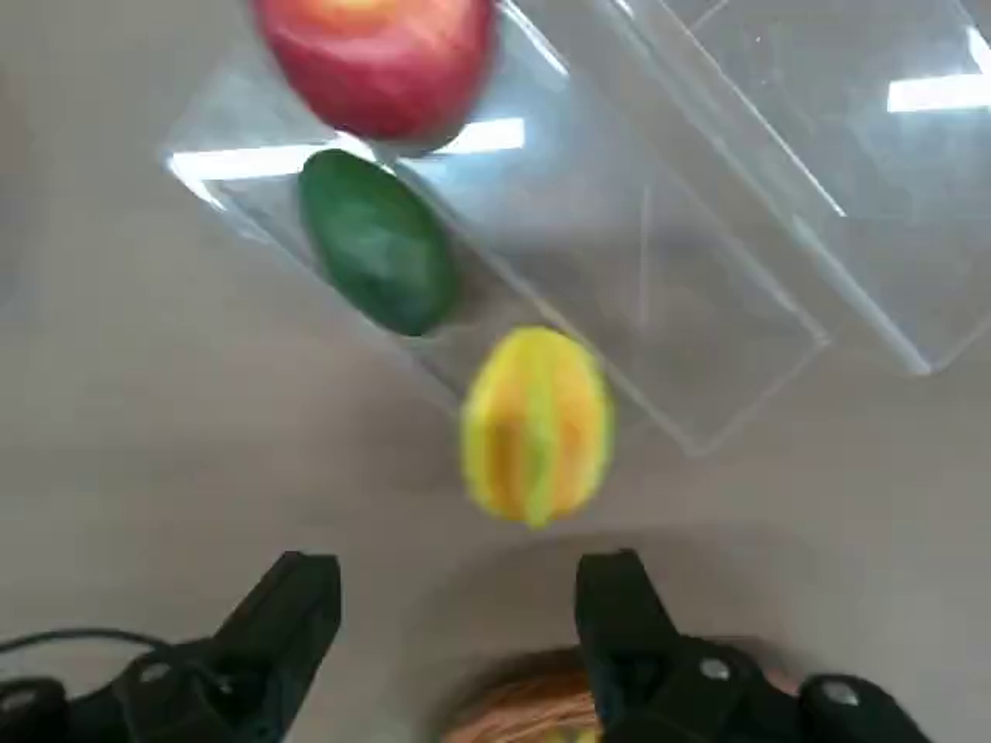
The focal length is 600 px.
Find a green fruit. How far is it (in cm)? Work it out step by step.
Location: (383, 251)
Edges: (303, 169), (447, 313)
Span in pixels = √((447 - 303)² + (313 - 169)²) = 204 px
True span ≈ 9.0 cm
Distance = focal length · true span / span in pixels = 600 · 9.0 / 204 = 26.5 cm
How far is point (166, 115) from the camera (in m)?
0.318
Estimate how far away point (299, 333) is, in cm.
35.6
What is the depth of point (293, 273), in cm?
34.5
